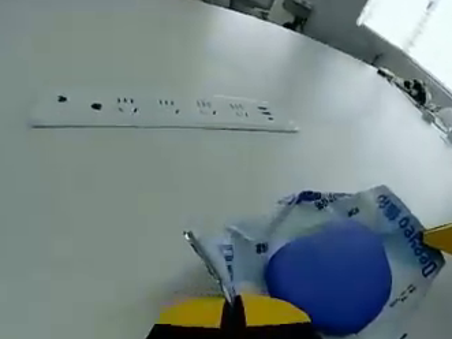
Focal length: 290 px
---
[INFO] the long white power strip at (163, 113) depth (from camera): 26.5 cm
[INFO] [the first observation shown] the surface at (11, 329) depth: 9.4 cm
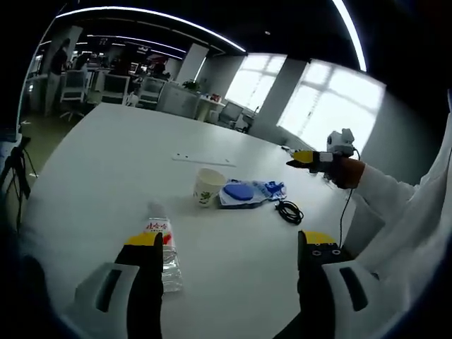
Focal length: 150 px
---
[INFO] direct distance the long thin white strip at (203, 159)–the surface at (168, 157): 14.3 cm
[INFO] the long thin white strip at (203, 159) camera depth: 58.7 cm
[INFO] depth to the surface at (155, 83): 225.9 cm
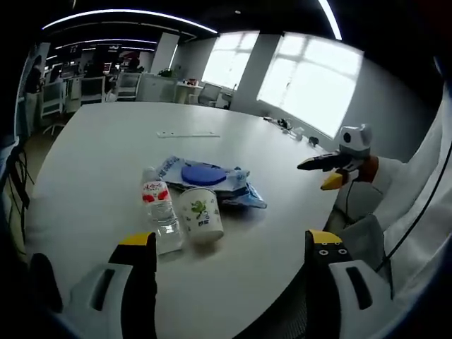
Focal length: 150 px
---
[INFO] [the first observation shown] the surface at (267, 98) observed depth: 38.0 cm
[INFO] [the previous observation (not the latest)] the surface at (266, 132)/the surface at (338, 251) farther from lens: The surface at (266, 132)
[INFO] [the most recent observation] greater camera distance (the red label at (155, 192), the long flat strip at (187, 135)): The long flat strip
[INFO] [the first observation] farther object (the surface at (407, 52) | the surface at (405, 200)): The surface at (407, 52)
